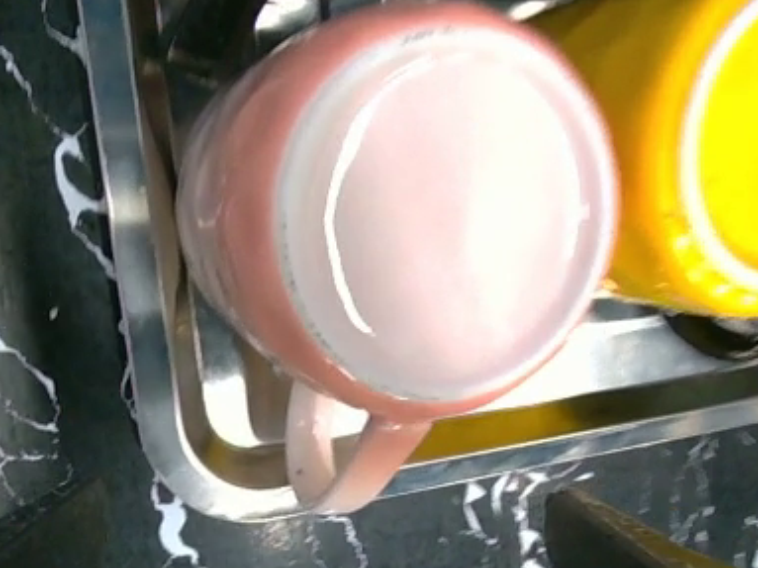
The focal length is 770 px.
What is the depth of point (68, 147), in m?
0.205
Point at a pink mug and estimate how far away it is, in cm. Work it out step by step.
Location: (400, 189)
Opposite edges: (316, 28), (493, 399)
Size in pixels = sqrt((493 - 316)^2 + (399 - 28)^2) = 411 px
Actual size ≈ 7.9 cm
Depth = focal length * actual size / size in pixels = 770 * 7.9 / 411 = 14.8 cm
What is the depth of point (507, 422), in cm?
26.5
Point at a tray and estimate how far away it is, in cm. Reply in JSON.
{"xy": [624, 386], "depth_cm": 28.1}
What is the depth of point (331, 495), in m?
0.196
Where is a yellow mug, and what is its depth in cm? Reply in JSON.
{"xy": [757, 80], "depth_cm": 16.4}
